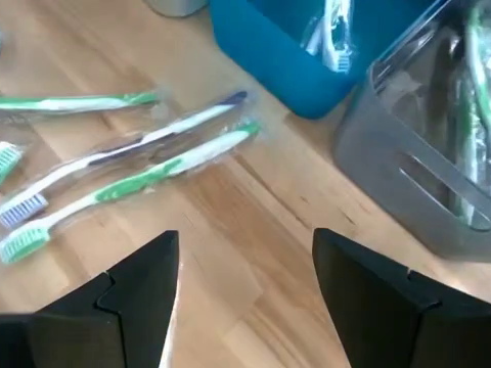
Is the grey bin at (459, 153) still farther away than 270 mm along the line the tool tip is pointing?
No
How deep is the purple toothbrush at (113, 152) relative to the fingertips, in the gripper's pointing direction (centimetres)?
12 cm
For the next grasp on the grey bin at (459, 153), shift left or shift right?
Right
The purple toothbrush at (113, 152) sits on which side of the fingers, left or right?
Left
